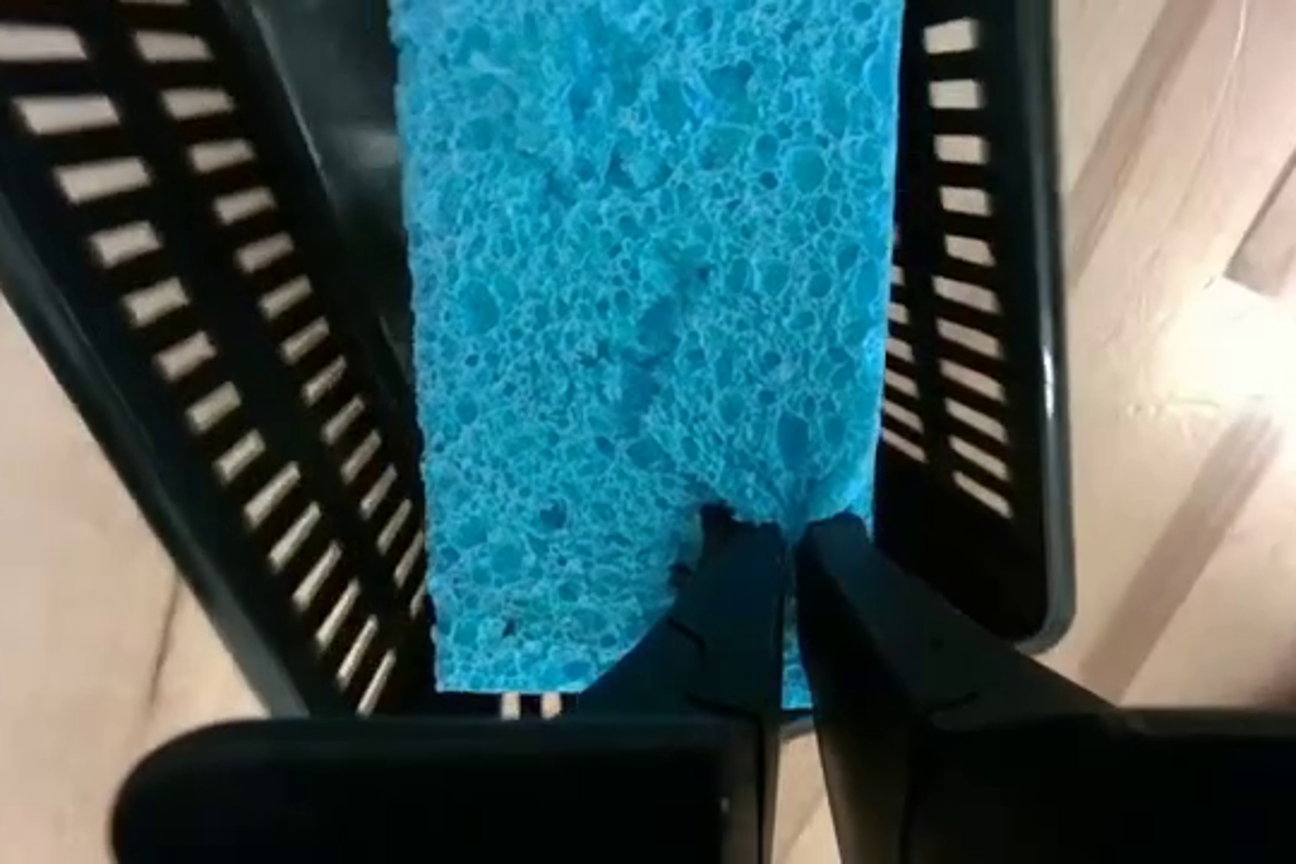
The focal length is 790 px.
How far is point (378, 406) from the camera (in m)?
0.147
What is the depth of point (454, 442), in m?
0.103
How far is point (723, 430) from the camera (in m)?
0.103
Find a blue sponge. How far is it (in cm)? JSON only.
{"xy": [649, 313], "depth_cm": 9.9}
